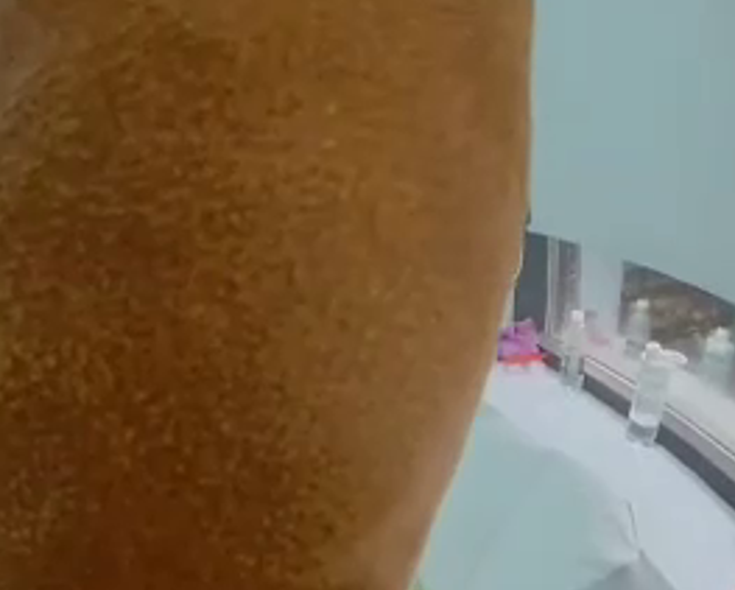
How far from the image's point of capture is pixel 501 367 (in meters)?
1.49

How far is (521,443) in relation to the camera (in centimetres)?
90.5

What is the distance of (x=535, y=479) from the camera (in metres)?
0.84

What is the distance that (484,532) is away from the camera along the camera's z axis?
82.2 centimetres
